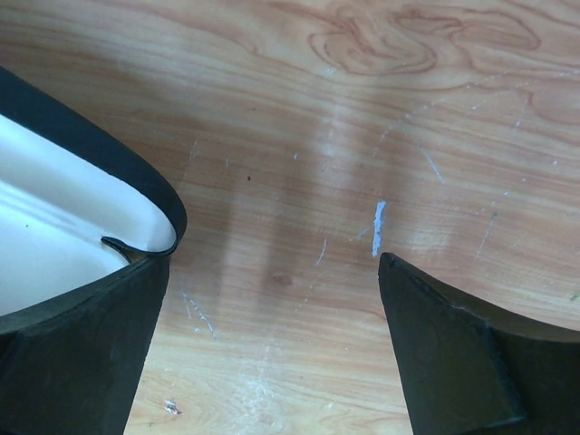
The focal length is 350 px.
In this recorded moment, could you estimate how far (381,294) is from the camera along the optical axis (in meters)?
0.15

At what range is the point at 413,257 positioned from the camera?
158 mm

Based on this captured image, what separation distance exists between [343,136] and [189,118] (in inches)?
2.31

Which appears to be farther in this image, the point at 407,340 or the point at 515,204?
the point at 515,204

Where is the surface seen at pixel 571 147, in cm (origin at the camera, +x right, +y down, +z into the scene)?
(11.5, -2.8, 14.2)

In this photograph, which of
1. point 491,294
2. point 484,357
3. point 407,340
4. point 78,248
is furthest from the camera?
point 491,294

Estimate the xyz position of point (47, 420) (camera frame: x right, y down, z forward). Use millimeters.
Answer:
(-53, 45, 77)

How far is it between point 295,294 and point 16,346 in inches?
4.41

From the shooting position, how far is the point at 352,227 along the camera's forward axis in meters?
0.15

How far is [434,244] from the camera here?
6.14 inches

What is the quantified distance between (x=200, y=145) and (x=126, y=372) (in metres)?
0.08

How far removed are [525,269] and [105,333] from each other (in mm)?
175

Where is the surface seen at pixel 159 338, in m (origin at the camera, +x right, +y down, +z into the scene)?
(-0.062, 0.059, 0.169)

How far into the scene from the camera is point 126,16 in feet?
0.39

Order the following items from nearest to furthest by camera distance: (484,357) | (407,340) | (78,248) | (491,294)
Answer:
(484,357), (407,340), (78,248), (491,294)

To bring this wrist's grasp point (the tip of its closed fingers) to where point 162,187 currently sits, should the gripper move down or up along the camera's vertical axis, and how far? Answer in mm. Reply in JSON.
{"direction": "up", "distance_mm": 30}

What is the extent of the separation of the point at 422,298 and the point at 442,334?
1.4 cm

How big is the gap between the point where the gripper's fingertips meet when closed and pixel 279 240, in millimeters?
10

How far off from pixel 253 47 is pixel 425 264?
11.6cm

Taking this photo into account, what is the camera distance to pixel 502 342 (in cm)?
6.5

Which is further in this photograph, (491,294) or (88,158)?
(491,294)

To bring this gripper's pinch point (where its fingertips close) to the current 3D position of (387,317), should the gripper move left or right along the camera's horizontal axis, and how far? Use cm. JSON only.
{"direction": "right", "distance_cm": 4.5}

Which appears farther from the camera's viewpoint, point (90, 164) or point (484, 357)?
point (90, 164)

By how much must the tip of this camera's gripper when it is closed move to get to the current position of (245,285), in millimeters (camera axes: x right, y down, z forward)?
(-13, 12, 11)

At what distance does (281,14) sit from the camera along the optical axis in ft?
0.39

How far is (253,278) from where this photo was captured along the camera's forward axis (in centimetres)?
15.9

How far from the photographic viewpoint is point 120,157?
0.427ft
